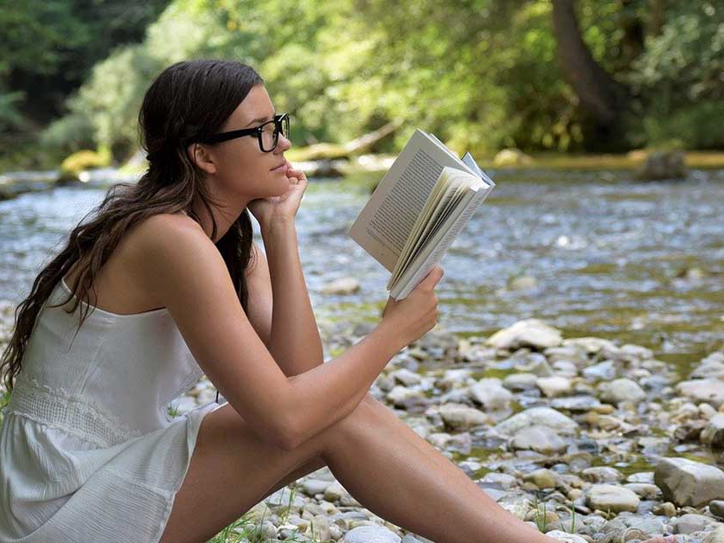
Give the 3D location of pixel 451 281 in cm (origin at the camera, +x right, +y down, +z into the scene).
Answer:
(62, 7, 786)

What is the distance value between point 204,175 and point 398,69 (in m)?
21.5

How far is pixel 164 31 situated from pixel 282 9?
3500mm

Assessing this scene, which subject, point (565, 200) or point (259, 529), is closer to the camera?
point (259, 529)

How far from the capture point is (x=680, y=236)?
928 centimetres

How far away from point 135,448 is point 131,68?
28.3 metres

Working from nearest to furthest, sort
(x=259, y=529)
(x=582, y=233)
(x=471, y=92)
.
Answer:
(x=259, y=529) < (x=582, y=233) < (x=471, y=92)

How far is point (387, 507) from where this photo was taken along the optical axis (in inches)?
90.8

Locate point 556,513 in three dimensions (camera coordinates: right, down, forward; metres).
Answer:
(0.54, 0.67, 3.13)

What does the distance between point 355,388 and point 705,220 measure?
8440 millimetres

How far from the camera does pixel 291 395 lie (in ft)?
6.98

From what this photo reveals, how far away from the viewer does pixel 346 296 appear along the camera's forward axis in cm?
740

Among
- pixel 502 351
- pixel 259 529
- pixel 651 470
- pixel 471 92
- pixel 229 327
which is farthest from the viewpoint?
pixel 471 92

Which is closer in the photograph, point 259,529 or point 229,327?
point 229,327

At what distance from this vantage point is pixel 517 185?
1459 centimetres

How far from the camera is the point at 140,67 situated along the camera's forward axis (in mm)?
29252

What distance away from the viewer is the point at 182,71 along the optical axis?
2.30 m

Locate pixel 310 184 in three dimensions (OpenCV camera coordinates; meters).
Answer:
(-0.77, -1.30, 16.94)

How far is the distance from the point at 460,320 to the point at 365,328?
0.64 metres

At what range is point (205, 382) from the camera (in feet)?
16.6

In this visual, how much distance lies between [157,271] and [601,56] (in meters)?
22.7

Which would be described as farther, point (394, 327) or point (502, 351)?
point (502, 351)

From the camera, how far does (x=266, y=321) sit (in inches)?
105
